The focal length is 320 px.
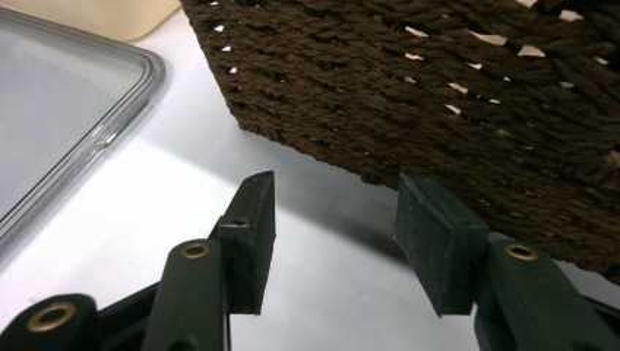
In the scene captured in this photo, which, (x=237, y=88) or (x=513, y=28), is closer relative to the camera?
(x=513, y=28)

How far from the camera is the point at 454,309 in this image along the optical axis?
74 mm

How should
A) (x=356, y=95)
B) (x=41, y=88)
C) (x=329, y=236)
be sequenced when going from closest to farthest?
(x=356, y=95), (x=329, y=236), (x=41, y=88)

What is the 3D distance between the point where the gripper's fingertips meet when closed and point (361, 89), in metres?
0.04

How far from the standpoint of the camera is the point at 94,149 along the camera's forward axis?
0.18 metres

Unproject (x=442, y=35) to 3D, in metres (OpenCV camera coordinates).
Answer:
(0.034, -0.036, 0.081)

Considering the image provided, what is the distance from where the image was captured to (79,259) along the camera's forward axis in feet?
0.48

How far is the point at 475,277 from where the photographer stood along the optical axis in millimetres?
71

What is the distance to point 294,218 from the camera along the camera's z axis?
5.96 inches

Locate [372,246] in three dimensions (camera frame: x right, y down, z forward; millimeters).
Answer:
(28, 32, 142)

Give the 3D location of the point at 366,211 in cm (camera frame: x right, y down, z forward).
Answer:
(2.7, 1.7, 15.1)

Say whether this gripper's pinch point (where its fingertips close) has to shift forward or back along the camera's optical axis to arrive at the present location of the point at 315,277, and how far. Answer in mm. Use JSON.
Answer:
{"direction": "forward", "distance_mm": 24}

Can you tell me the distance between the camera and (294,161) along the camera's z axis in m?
0.17

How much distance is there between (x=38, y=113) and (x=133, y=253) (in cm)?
12.8

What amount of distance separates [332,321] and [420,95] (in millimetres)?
92

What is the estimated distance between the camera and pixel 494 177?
0.387ft

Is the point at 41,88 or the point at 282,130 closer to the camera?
the point at 282,130

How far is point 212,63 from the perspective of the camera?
0.484ft

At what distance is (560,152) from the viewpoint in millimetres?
87

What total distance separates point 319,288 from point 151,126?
0.14 m

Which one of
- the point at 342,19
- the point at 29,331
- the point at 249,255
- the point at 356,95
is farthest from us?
the point at 356,95

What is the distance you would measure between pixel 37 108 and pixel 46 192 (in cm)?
7.2

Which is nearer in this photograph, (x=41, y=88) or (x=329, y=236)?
(x=329, y=236)

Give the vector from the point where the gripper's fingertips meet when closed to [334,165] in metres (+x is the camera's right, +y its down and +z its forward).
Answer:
(0.004, -0.011, 0.052)

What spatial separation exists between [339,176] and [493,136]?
0.246 ft

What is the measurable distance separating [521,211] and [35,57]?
31.6cm

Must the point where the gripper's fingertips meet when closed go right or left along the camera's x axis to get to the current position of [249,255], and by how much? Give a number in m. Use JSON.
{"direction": "left", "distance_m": 0.022}
